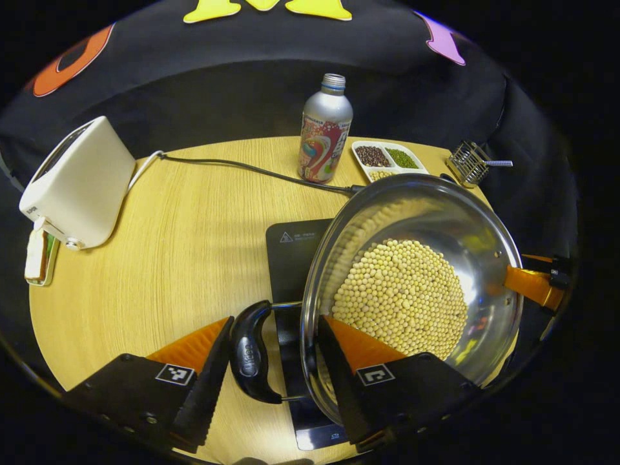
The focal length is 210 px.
the induction cooktop at [293, 248] depth (from camera)	0.209 m
which nearer the point at [187, 156] vs the point at [259, 232]	the point at [259, 232]
the point at [286, 147] distance from lens	0.344 m
the point at [439, 154] camera depth	0.401 m
range to the point at [344, 310]	0.180 m
the point at [231, 323] or the point at [345, 349] farther away	the point at [231, 323]
range the point at [286, 147] to the induction cooktop at [293, 248]	0.237 m
